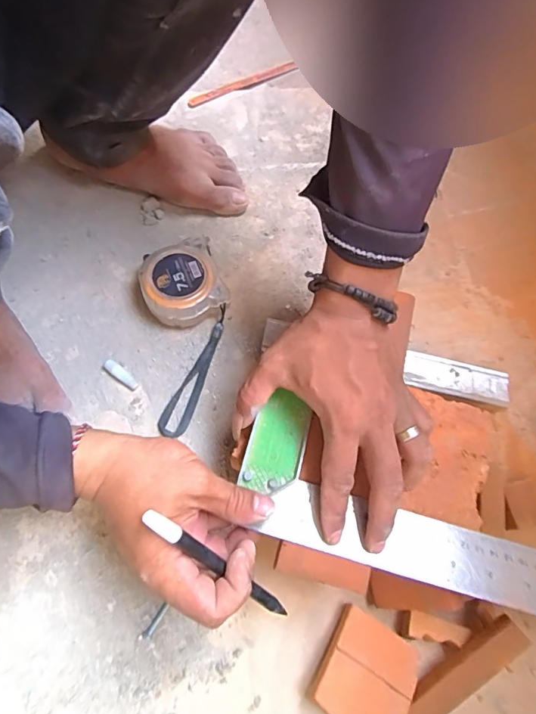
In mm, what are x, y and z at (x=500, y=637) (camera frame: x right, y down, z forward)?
(161, 194, 309)

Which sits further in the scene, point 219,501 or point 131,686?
point 131,686

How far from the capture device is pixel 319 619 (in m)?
0.341

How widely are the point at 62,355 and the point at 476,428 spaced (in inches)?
14.45

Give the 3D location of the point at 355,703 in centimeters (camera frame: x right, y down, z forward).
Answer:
(5.9, 23.4, 30.0)

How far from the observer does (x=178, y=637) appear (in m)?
0.330

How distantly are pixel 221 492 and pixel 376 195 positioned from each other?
0.657ft

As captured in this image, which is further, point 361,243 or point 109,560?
point 109,560

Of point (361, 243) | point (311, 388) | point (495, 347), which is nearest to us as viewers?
point (361, 243)

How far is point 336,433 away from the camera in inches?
11.15

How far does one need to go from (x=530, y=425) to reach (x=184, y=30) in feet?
1.440

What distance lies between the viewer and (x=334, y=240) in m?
0.275

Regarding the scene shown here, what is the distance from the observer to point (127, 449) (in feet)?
0.877

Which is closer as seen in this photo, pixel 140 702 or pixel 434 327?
pixel 140 702

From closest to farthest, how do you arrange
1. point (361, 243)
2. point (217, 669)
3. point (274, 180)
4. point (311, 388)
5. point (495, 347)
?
point (361, 243) < point (311, 388) < point (217, 669) < point (495, 347) < point (274, 180)

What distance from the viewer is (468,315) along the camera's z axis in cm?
45.0

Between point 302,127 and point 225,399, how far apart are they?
354 millimetres

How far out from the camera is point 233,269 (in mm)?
452

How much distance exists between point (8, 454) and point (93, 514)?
0.135 meters

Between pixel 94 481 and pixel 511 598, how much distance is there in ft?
0.917

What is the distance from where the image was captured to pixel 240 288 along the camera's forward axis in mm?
447

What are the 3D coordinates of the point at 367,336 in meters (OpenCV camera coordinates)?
(0.066, -0.014, 0.295)

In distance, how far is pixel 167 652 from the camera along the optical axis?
0.326 metres
